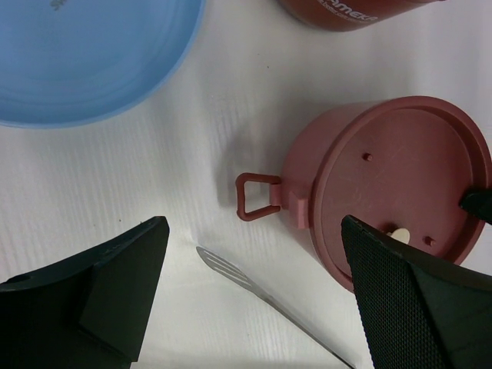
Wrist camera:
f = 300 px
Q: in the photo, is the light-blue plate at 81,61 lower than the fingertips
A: no
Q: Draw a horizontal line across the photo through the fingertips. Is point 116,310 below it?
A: yes
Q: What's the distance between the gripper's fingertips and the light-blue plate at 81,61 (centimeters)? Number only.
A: 15.3
